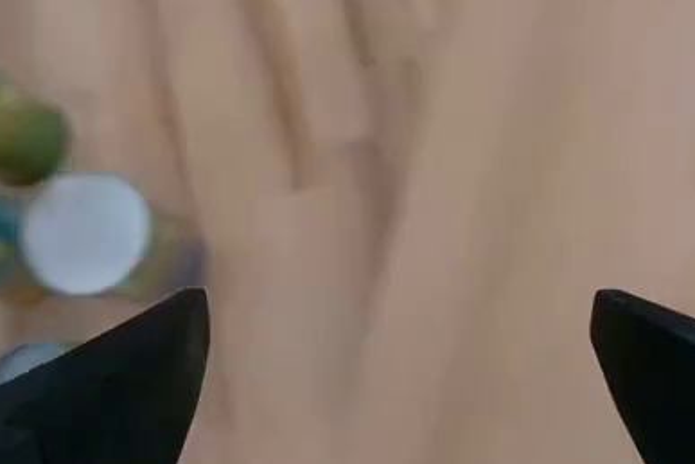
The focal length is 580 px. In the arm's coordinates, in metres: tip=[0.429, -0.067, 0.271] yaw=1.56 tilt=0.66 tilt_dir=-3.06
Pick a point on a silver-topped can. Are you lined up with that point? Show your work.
Silver-topped can: at (105, 245)
Going straight down, the gripper lands at: (408, 352)
Error right in the picture ~ -0.156 m
Error up in the picture ~ 0.057 m
Picture right, in the arm's axes = (cos(yaw), sin(yaw)) = (cos(1.56), sin(1.56)) = (0.011, 1.000)
Picture up, in the arm's axes = (-sin(yaw), cos(yaw)) = (-1.000, 0.011)
Move = error right * picture right + error up * picture up = -0.156 * (0.011, 1.000) + 0.057 * (-1.000, 0.011) = (-0.059, -0.155) m
Goal = tip + move = (0.429, -0.067) + (-0.059, -0.155) = (0.370, -0.222) m
Distance to move = sqrt((-0.059)**2 + (-0.155)**2) = 0.166 m
Lined up (within 0.02 m)? 0.166 >= 0.02, so no
